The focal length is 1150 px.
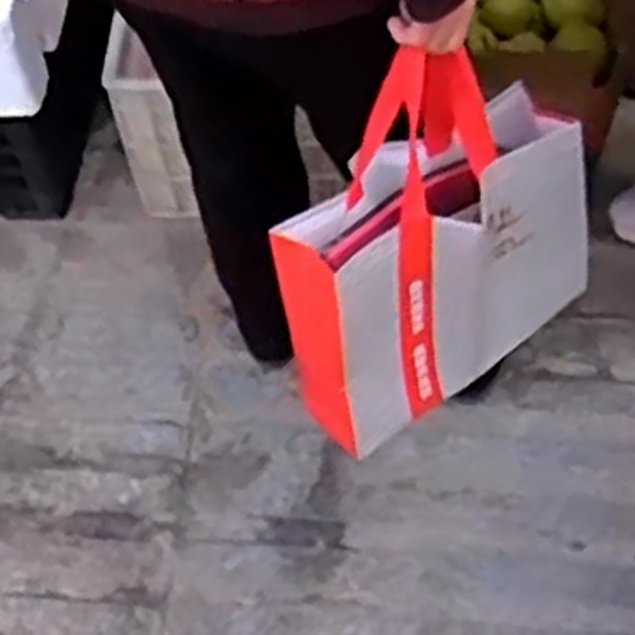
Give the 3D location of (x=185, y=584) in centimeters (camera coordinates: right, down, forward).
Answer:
(-17.3, 35.2, 151.6)

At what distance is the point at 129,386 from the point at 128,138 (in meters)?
0.370

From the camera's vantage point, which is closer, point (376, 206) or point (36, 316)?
point (376, 206)

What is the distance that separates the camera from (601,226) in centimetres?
174.1

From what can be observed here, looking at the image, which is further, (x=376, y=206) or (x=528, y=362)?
(x=528, y=362)

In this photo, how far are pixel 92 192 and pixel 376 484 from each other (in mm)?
719

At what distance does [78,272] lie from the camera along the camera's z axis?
1.809m

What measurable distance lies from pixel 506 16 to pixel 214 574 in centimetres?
100.0

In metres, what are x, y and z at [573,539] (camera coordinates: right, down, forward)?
(0.325, 0.282, 1.497)

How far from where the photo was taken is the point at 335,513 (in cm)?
155.4

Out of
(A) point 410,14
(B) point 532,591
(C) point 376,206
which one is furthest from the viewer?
(B) point 532,591

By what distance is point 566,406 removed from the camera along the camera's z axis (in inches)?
63.01

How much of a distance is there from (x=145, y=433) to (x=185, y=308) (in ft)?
0.706

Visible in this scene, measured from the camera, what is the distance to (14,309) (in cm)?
178.6

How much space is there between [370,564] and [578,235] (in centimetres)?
51.4

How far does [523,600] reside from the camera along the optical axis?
4.779 ft

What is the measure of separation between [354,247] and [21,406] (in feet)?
2.498

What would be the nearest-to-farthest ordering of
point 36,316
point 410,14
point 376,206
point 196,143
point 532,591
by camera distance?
1. point 410,14
2. point 376,206
3. point 196,143
4. point 532,591
5. point 36,316

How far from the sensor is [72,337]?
1747mm

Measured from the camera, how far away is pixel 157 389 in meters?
1.684

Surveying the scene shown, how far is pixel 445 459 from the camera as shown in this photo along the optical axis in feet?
5.153

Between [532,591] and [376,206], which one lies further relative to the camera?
[532,591]

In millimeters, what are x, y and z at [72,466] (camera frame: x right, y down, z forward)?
(-349, 211, 1626)
